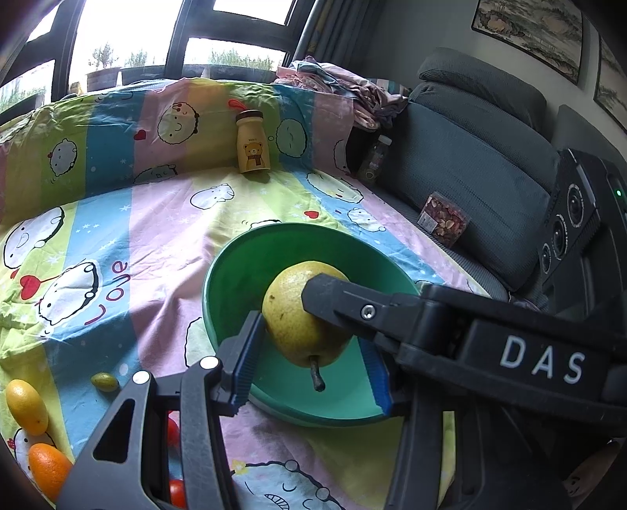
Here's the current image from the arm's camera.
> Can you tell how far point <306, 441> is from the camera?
The camera is 15.1 centimeters from point <306, 441>.
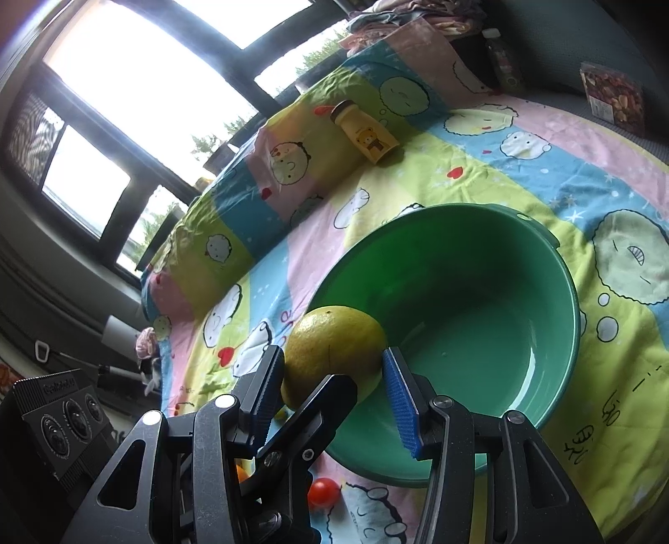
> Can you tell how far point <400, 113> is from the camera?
The camera is 43.7 centimeters from point <400, 113>.
